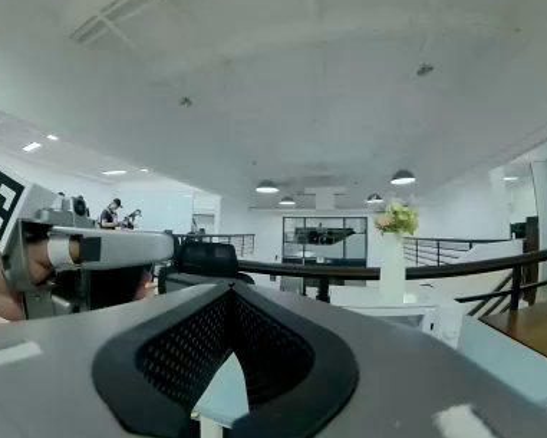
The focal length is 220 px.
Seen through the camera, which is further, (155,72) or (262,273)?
(155,72)

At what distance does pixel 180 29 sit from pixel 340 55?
84.31 inches

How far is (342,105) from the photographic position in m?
3.464

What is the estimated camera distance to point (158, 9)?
1.469 meters

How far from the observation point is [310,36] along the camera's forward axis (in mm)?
2139

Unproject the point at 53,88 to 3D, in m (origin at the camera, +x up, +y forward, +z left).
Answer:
(1.498, 1.487, 2.629)

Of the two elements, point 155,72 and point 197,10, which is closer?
point 197,10

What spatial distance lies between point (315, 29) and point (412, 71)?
65.57 inches

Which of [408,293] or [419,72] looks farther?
[419,72]

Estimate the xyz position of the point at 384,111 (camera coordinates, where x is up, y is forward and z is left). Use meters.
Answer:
(1.877, 3.532, -2.093)

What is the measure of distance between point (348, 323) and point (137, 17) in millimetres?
3070

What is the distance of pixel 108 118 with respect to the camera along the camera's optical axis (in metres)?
2.234

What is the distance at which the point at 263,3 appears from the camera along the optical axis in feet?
5.493

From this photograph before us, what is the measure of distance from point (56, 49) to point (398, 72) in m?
4.691

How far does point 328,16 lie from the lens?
6.068ft

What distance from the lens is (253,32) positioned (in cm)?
204.2

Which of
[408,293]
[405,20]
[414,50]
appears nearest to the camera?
[408,293]

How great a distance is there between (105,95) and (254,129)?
8.982ft

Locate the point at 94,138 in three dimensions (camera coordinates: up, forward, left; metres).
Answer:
(1.035, 2.200, 2.441)

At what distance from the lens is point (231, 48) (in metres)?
2.235

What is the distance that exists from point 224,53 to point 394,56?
7.716ft

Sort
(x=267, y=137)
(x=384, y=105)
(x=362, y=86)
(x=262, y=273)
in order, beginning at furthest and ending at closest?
(x=267, y=137), (x=384, y=105), (x=362, y=86), (x=262, y=273)

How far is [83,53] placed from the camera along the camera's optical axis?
1564 mm
